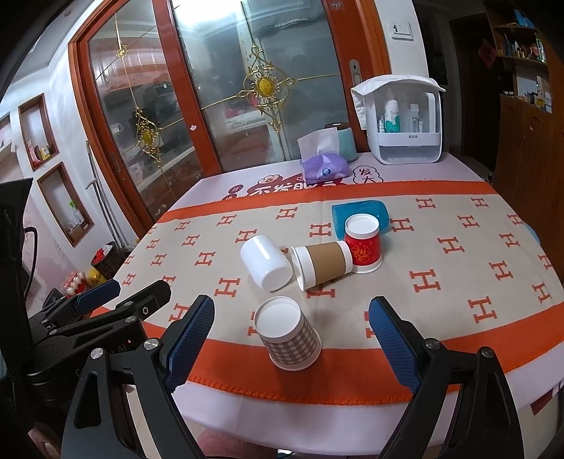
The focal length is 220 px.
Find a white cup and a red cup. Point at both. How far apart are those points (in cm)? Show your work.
White cup: at (266, 263), depth ≈ 33.8 cm
Red cup: at (363, 245), depth ≈ 31.5 cm
Offset in the image plane ≈ 15.1 cm
Depth offset = 33.8 - 31.5 = 2.3 cm
Straight-line distance = sqrt(offset in the image plane^2 + depth offset^2) = sqrt(15.1^2 + 2.3^2) = 15.3 cm
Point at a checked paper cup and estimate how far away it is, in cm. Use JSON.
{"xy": [289, 335], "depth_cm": 20.7}
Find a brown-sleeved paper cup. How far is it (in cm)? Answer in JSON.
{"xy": [323, 265], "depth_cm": 31.2}
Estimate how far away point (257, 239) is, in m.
0.38
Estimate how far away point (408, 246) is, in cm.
36.3
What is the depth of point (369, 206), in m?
0.39
